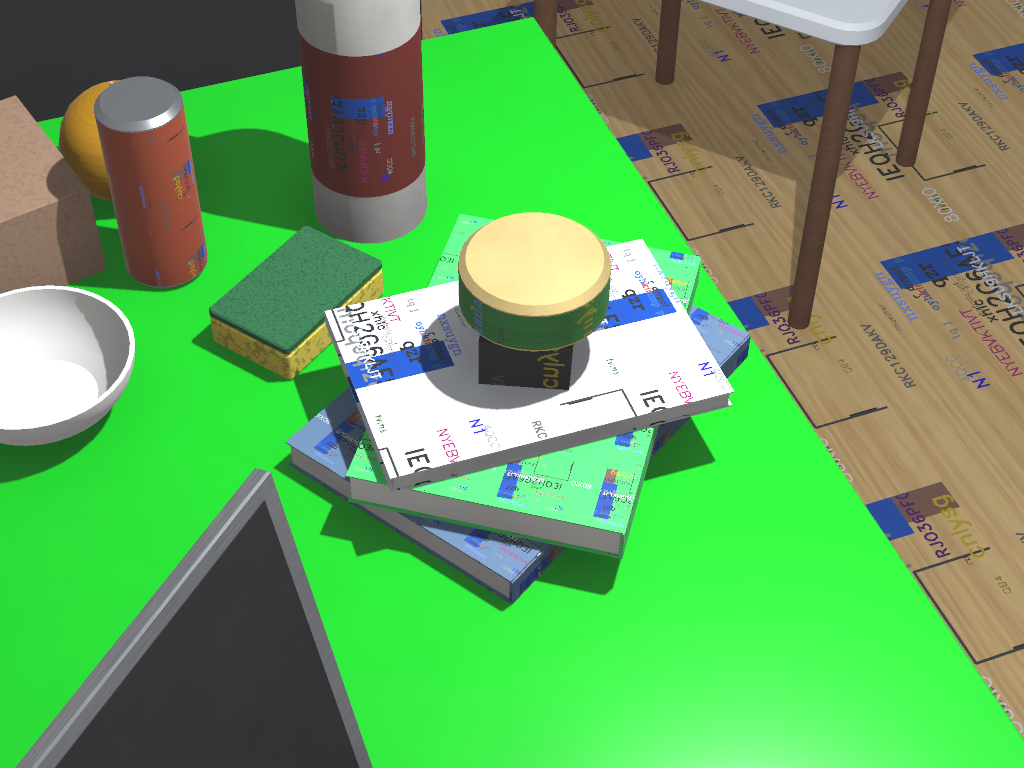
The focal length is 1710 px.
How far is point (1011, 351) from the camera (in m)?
2.160
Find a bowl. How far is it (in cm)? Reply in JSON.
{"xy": [59, 362], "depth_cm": 105.5}
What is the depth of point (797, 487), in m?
0.995
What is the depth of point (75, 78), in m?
1.587
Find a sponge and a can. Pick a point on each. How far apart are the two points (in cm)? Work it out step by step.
Sponge: at (294, 300), depth ≈ 106.0 cm
Can: at (152, 180), depth ≈ 104.0 cm
Offset across the image ≈ 11.0 cm
Depth offset = 106.0 - 104.0 = 2.0 cm
Straight-line distance = √(offset across the image² + depth offset²) = √(11.0² + 2.0²) = 11.2 cm
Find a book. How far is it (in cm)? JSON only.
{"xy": [491, 426], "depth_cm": 95.3}
